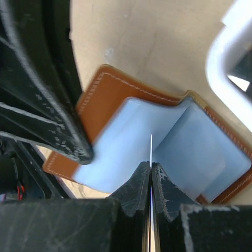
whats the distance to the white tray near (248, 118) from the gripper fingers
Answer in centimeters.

6.8

